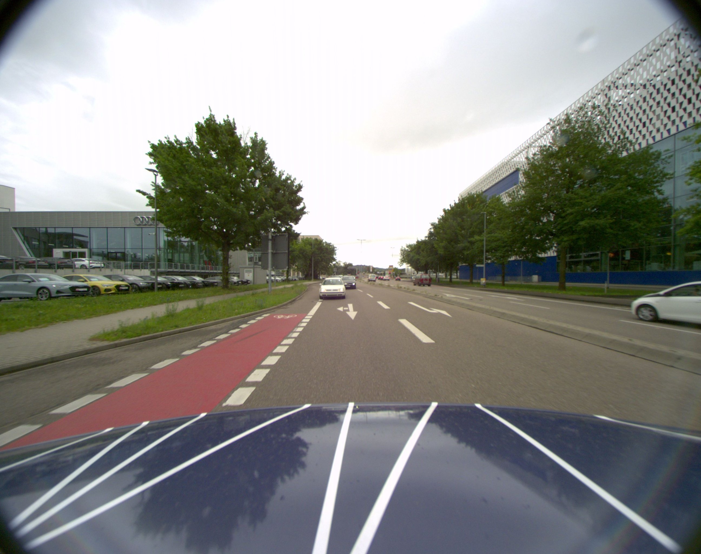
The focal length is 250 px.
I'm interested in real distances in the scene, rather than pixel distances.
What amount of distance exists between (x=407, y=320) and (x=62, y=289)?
1710cm

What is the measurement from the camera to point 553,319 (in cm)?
911

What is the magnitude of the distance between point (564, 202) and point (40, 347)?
33.5 meters

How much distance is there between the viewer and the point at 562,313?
10634mm

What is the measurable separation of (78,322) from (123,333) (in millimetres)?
3486

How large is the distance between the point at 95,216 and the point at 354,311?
50.1 m

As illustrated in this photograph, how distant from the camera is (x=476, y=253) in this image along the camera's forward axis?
40.5m

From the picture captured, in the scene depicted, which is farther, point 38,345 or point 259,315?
point 259,315

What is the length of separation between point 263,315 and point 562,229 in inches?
1040

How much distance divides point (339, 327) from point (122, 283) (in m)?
16.2

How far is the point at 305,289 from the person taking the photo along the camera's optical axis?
2608 centimetres

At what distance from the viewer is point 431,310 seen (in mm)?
10978

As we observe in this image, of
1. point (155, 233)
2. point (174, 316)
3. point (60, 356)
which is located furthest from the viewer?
point (155, 233)

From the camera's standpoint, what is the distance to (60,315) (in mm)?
8852

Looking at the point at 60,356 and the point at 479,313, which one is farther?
the point at 479,313

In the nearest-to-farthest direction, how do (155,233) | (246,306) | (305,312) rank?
(305,312) → (246,306) → (155,233)

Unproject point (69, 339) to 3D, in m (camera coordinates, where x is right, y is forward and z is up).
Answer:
(-7.39, 6.45, -1.57)

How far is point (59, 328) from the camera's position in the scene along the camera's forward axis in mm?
7544

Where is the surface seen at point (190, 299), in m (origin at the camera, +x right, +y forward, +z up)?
(-10.30, 15.71, -1.26)

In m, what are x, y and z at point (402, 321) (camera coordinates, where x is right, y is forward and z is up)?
(1.78, 8.68, -1.47)

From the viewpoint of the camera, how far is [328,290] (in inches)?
631

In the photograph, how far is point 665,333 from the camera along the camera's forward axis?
706 cm
